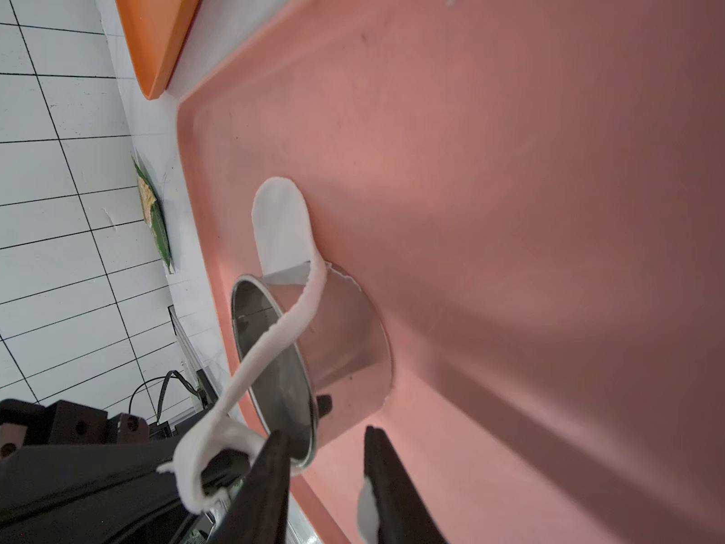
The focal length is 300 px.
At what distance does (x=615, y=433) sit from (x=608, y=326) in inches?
1.01

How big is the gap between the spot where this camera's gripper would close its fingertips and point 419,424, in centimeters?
4.9

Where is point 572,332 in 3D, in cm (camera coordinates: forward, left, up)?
(7.6, -4.8, -1.3)

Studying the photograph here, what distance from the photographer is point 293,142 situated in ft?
0.42

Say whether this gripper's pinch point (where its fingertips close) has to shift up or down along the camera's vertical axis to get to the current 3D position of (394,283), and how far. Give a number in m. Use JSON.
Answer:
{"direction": "up", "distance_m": 0.047}

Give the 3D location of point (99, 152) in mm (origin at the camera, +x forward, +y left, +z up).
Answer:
(496, 471, 200)

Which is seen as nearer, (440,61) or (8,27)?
(440,61)

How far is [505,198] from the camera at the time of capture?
3.01 inches

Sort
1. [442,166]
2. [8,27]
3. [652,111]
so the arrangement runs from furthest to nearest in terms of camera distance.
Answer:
[8,27]
[442,166]
[652,111]

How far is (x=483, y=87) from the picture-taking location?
0.237 feet

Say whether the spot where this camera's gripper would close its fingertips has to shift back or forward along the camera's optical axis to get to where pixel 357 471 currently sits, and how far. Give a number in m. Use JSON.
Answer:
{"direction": "forward", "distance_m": 0.073}

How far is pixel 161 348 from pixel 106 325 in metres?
0.12

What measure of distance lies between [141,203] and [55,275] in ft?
0.67

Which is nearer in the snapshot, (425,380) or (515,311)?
(515,311)

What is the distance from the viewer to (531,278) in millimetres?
79

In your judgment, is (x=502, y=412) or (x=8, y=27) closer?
(x=502, y=412)

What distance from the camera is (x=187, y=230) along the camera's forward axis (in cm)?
31.2

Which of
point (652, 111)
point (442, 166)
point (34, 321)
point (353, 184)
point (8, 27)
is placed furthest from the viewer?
point (34, 321)

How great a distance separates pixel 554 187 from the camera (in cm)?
6.9

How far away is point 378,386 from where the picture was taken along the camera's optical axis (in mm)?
124

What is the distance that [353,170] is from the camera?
0.11 metres

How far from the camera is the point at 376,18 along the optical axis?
0.09 m

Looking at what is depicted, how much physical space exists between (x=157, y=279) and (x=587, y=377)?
737 mm

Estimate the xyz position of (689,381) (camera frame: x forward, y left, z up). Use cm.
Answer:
(6.3, -5.9, -1.8)

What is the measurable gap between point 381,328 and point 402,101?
75 mm

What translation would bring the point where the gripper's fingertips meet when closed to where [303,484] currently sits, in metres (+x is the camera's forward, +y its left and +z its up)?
(-0.025, 0.004, 0.005)

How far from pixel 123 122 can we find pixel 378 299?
64.2 centimetres
